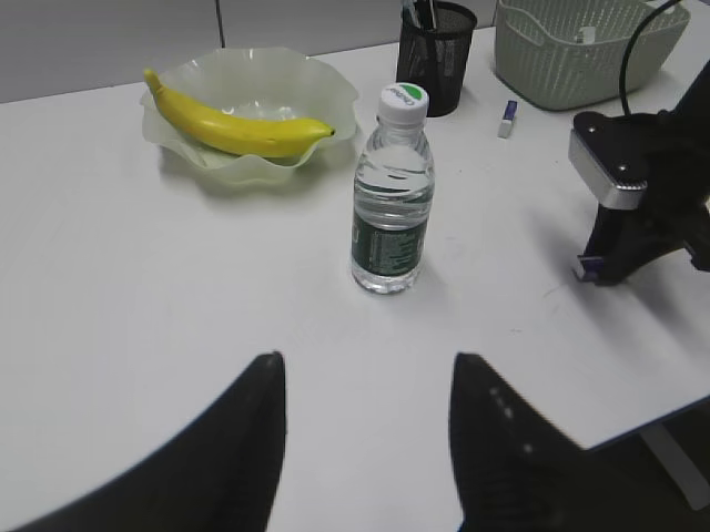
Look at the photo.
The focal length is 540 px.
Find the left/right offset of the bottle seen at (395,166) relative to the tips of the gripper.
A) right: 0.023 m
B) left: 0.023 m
A) right: 0.023 m
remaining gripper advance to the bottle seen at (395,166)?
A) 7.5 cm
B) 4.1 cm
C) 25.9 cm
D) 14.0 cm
C) 25.9 cm
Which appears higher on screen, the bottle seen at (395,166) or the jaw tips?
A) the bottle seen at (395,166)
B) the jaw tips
A) the bottle seen at (395,166)
